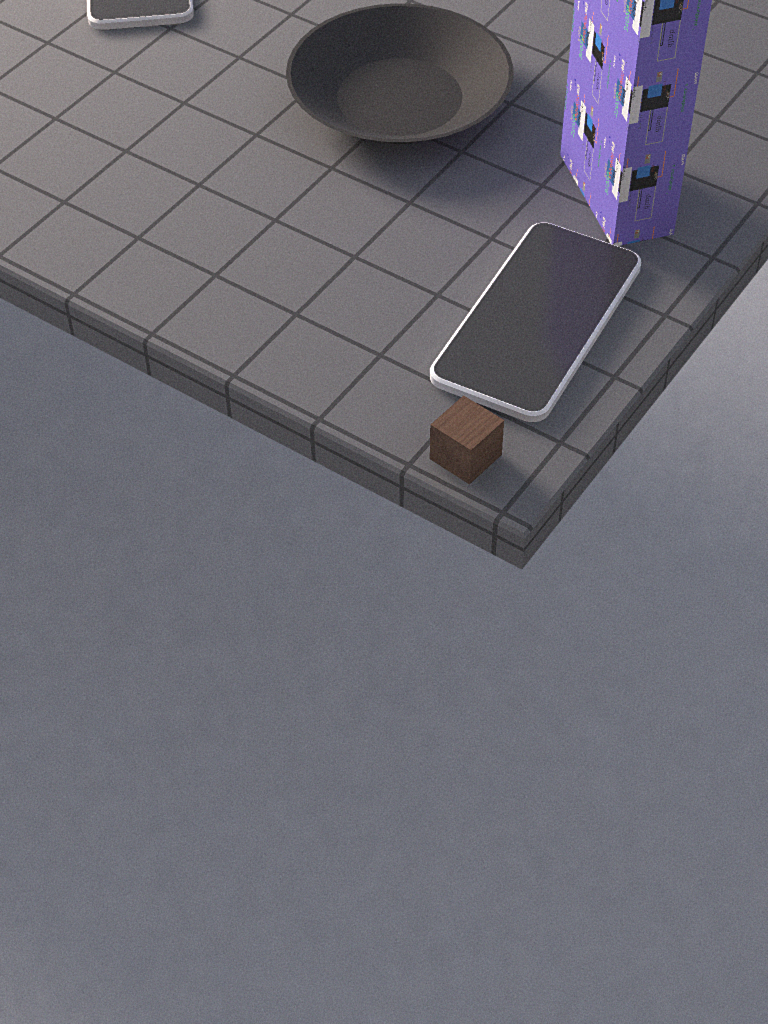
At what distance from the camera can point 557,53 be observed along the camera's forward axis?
1.137m

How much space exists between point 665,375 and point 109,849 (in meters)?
0.768

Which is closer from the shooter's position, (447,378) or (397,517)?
(447,378)

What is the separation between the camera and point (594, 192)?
40.28 inches

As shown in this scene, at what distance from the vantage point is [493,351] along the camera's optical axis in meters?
0.949

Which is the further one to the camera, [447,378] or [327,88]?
[327,88]

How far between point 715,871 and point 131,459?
73.5 cm

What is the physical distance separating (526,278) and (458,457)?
151mm

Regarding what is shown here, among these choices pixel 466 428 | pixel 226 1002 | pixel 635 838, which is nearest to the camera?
pixel 466 428

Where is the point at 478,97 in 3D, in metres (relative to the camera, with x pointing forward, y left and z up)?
(1.091, -0.061, 0.266)

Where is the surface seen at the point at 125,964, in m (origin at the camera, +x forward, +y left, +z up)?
(1.434, 0.218, -0.382)

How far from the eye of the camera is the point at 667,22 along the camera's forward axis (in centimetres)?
89.8

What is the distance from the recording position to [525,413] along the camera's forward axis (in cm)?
92.1

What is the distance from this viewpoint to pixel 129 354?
3.237ft

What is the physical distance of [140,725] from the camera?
1584 millimetres

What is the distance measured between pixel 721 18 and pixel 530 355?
1.184 ft

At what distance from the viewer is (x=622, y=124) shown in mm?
953
